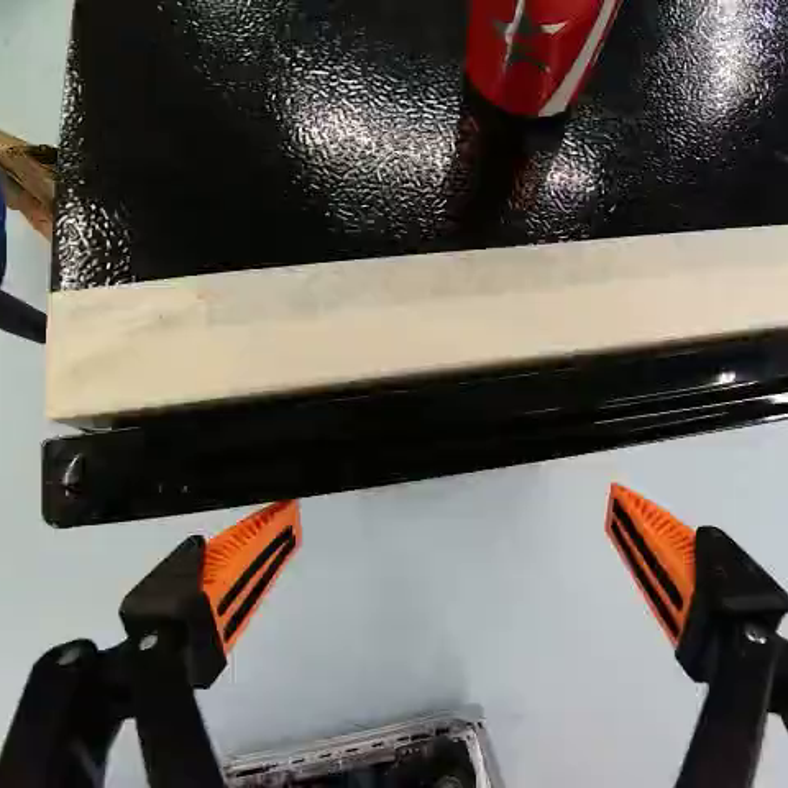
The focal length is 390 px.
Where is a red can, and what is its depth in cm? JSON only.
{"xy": [534, 50], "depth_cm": 15.1}
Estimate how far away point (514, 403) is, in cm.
16.1
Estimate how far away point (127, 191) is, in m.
0.164
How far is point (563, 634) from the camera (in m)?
0.887
